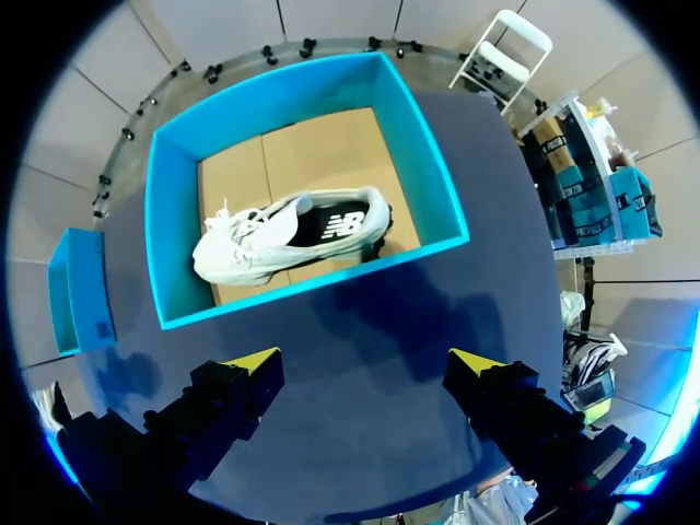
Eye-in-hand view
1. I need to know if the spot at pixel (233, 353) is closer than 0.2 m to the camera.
no
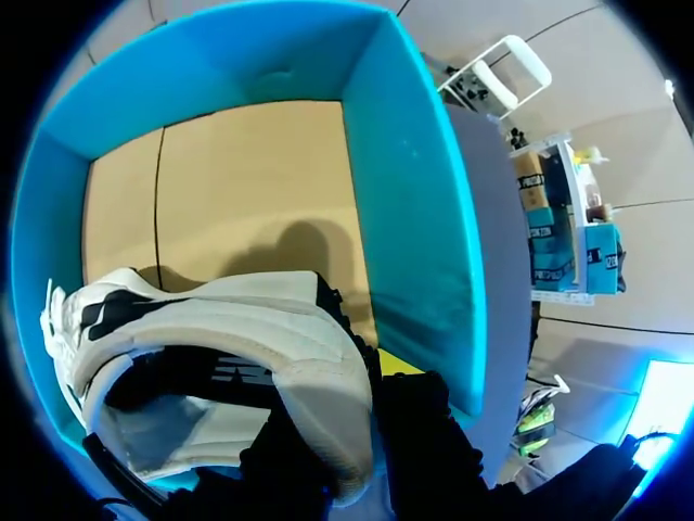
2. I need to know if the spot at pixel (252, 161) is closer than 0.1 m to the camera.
no
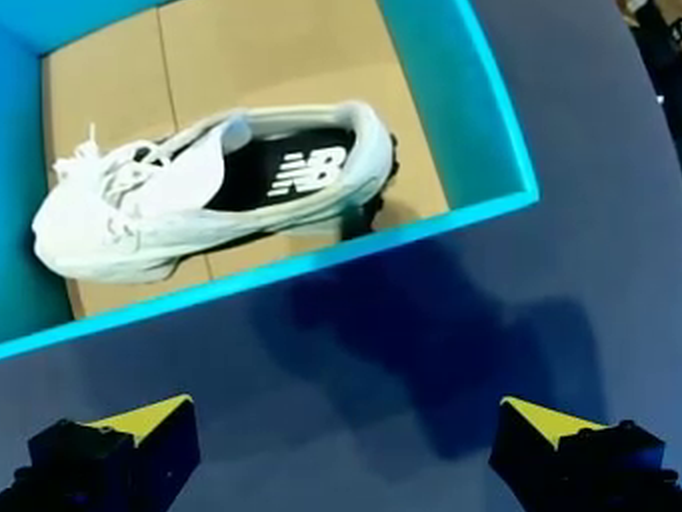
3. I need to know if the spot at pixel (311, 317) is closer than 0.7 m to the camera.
yes
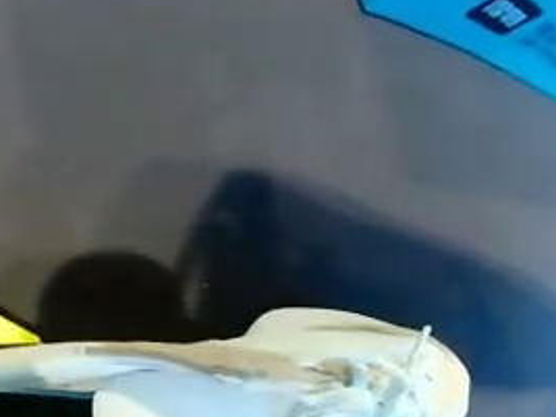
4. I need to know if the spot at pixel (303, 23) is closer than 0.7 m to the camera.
yes
